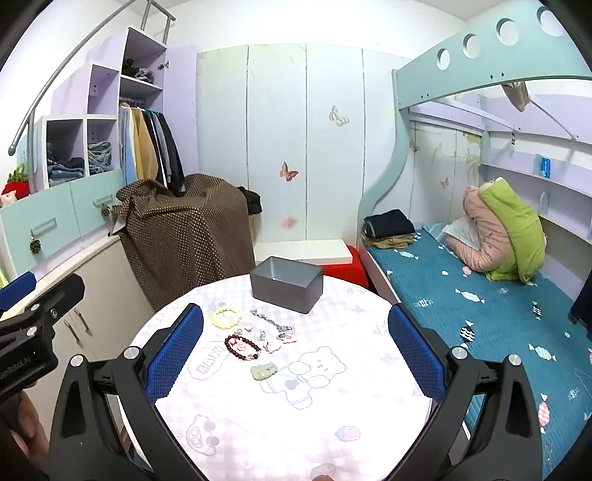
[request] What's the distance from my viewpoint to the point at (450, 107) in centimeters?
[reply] approx. 121.8 cm
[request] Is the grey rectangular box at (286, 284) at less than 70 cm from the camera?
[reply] yep
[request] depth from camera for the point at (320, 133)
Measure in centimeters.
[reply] approx. 138.8 cm
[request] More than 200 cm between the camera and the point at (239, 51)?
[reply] nope
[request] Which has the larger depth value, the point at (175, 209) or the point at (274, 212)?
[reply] the point at (274, 212)
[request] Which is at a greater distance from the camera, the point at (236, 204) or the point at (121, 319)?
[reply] the point at (236, 204)
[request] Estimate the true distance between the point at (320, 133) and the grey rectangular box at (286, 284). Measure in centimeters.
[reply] approx. 124.5 cm
